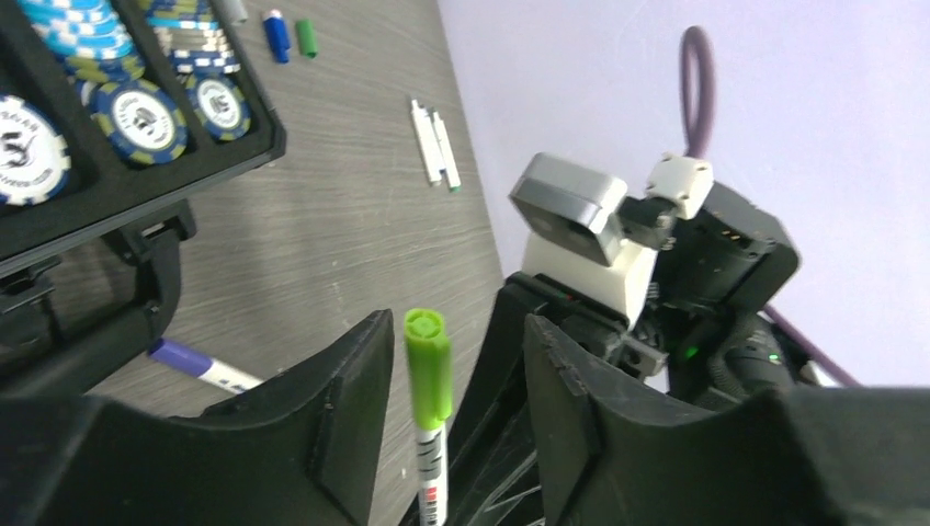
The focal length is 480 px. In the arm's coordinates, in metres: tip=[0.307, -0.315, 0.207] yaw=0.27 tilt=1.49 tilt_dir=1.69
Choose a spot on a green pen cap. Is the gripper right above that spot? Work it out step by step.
Green pen cap: pixel (424, 323)
Where the gripper would land: (110, 397)
Gap right in the picture: about -0.021 m, after correcting for the viewing angle (in raw pixels, the point is right of the landing spot)
Gap up in the picture: about -0.009 m, after correcting for the viewing angle (in raw pixels, the point is above the landing spot)
Picture right, in the arm's axes = (cos(yaw), sin(yaw)) = (cos(0.27), sin(0.27)) = (0.964, 0.267)
Picture up, in the arm's axes = (-sin(yaw), cos(yaw)) = (-0.267, 0.964)
Move = gap right * picture right + gap up * picture up = -0.021 * (0.964, 0.267) + (-0.009) * (-0.267, 0.964) = (-0.018, -0.014) m
New position = tip + move = (0.307, -0.315) + (-0.018, -0.014) = (0.289, -0.329) m
Distance to move = sqrt((-0.018)^2 + (-0.014)^2) = 0.023 m
Lined up (within 0.02 m)? 0.023 >= 0.02, so no
